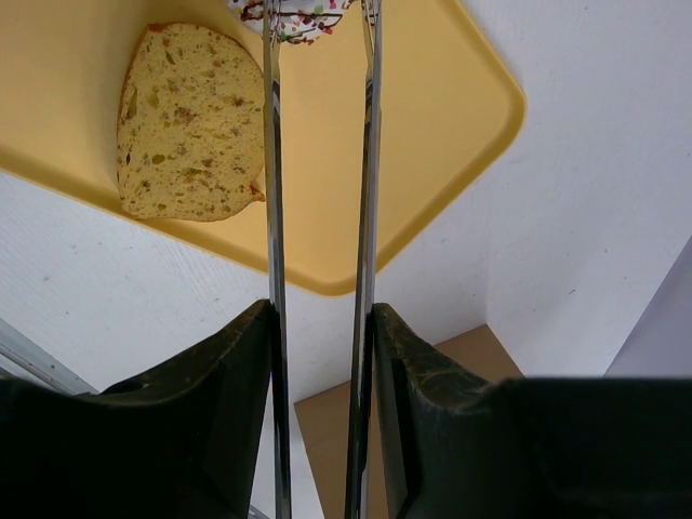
The distance between the lens and the tray at pixel column 433, row 118 is 299mm.
The estimated distance from pixel column 125, row 277 to the tray at pixel column 433, row 118 is 250mm.
The distance from the camera to pixel column 125, row 277 is 311mm.
The estimated depth of pixel column 656, row 198 from the camera is 458mm.
